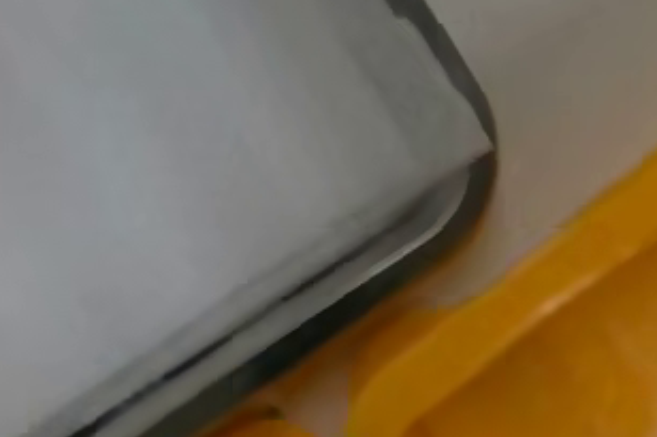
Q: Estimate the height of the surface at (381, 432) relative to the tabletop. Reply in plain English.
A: Its height is 6.3 cm.
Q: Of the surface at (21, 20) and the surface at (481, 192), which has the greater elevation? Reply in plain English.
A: The surface at (481, 192) is higher.
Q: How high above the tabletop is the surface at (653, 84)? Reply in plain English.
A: It's 0.0 cm up.
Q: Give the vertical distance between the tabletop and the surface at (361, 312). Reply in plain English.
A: It's 2.4 cm up.
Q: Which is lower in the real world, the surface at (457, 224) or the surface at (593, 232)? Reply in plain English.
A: It's the surface at (457, 224).
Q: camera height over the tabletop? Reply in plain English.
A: It's 27.3 cm up.
